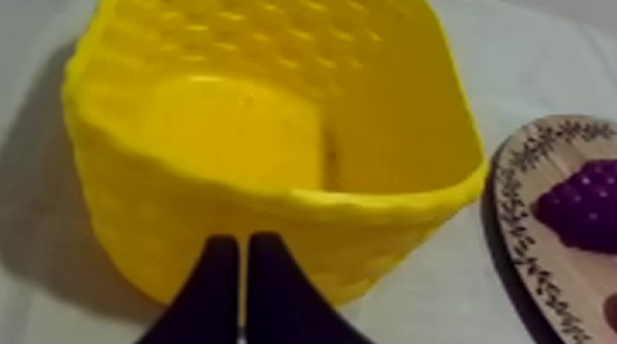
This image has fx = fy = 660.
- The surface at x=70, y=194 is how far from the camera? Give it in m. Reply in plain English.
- Somewhere near 0.355m.
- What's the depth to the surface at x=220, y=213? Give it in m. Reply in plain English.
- The camera is 0.249m from the surface at x=220, y=213.
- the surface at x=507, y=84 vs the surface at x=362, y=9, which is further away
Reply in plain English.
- The surface at x=507, y=84, by depth.
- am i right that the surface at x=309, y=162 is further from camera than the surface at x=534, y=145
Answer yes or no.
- No
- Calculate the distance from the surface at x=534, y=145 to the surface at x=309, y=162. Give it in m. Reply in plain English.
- Estimated: 0.201m.
